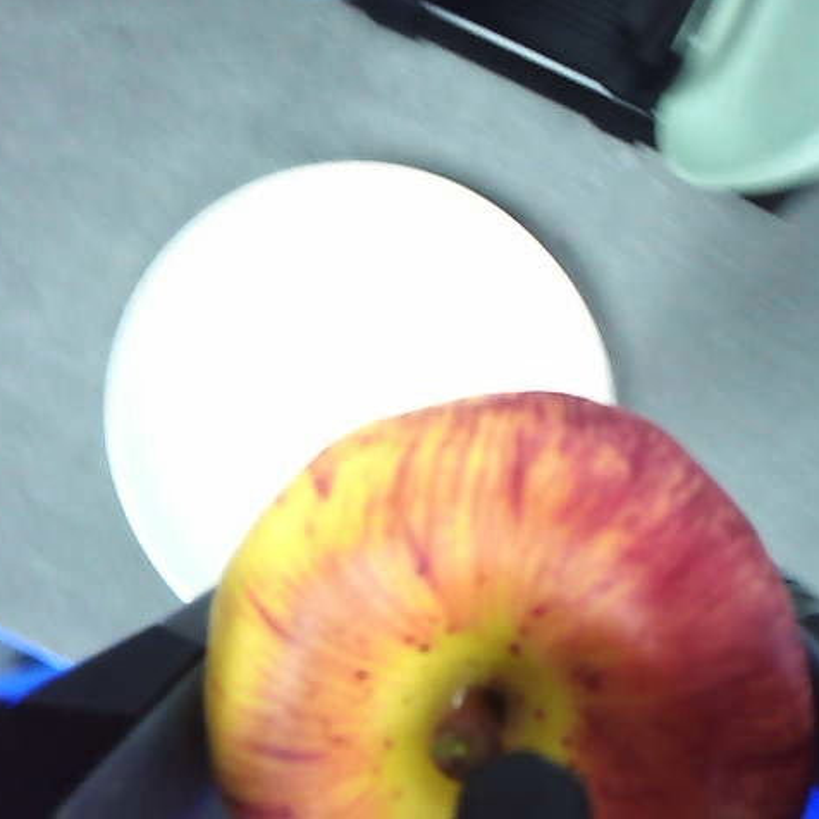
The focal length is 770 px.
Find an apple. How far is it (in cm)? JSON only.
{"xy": [503, 573], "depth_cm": 8.0}
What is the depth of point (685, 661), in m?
0.081
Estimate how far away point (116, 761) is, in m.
0.082
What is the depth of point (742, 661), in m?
0.083
